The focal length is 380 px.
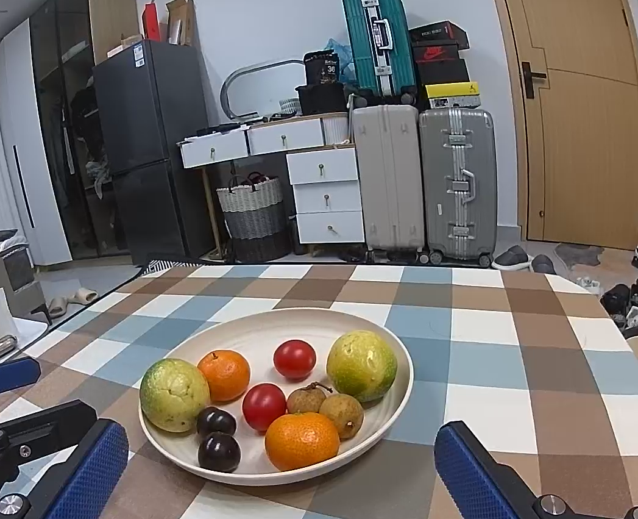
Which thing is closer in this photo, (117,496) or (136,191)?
(117,496)

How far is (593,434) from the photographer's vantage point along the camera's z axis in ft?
0.58

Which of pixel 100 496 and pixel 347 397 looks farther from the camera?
pixel 347 397

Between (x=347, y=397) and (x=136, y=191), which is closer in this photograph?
(x=347, y=397)

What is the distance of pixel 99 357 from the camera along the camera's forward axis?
35.5cm

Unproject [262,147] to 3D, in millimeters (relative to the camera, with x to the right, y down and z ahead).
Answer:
(-293, -621, 1973)

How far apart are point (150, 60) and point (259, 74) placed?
2.361ft

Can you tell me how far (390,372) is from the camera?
0.758 ft

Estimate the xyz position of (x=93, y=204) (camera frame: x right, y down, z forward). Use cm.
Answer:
(-182.4, -52.6, 265.9)

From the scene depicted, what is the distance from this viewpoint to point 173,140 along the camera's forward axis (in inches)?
86.11

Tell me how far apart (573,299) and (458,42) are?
187.4 centimetres

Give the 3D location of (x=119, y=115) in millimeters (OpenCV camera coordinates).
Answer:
(-1295, -1030, 2140)

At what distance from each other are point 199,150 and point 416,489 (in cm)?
217.8

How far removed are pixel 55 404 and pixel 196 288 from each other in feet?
0.90

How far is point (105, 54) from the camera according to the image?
211.9 cm

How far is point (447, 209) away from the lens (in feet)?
5.81

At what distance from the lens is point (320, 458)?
6.80 inches

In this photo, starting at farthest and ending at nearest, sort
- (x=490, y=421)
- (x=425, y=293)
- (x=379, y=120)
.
(x=379, y=120)
(x=425, y=293)
(x=490, y=421)

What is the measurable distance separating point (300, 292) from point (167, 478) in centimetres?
29.0

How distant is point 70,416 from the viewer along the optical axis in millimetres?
119

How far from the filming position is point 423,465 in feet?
0.62

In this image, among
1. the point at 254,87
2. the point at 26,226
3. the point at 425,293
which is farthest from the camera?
the point at 26,226

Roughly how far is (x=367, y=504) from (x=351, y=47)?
1992 mm
